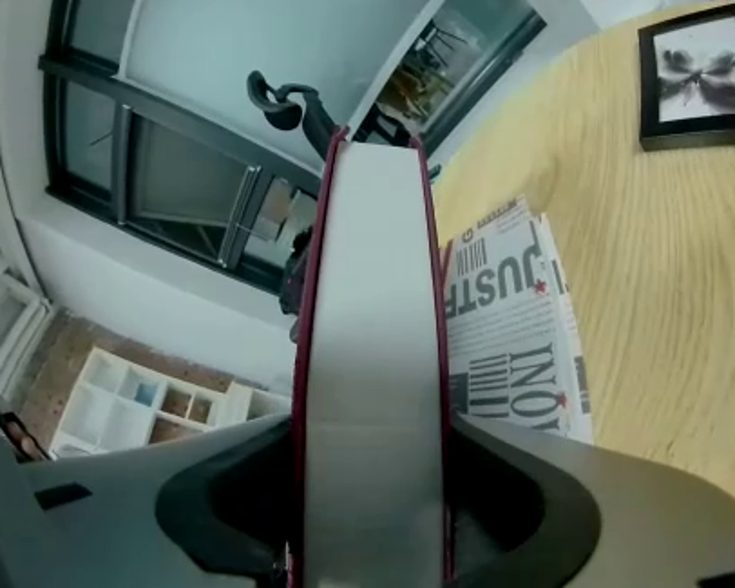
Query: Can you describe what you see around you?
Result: I'm holding a thick book with a dark red cover beside a light wooden table, where there are printed papers and a black-framed picture of a winged insect. Behind it are an office chair, dark-framed windows or glass panels, and a white shelf unit with open compartments.
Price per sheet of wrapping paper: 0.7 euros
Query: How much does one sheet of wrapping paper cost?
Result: One sheet of wrapping paper costs 0.7 euros.
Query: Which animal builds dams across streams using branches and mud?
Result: The beaver
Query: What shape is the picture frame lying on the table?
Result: The picture frame is rectangular.
Query: what depth is the spot at (536, 275) at
A rough figure will do.
Result: 0.16 m
Query: distance camera the spot at (219, 362)
A rough figure will do.
Result: 2.31 m
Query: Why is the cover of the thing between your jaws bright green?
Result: It isn't green; the cover is dark red.
Query: How far is the printed book at pixel (520, 330) from me, looking through this camera? A rough figure will do.
Result: 0.16 m
Query: How much larger is the depth of the spot at (133, 317) than that of the spot at (507, 344)? A rough figure will do.
Result: 1.70 m
